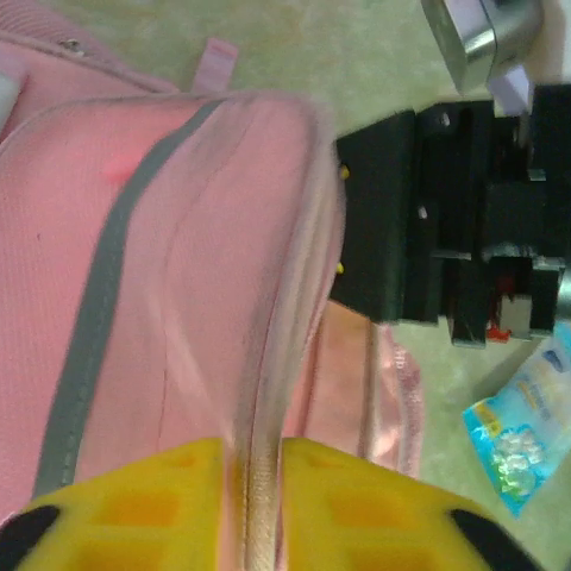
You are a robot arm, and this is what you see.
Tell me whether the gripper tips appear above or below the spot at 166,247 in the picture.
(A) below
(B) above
A
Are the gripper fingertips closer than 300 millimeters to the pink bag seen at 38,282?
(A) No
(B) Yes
B
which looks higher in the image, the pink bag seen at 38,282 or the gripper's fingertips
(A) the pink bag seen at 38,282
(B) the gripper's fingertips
A
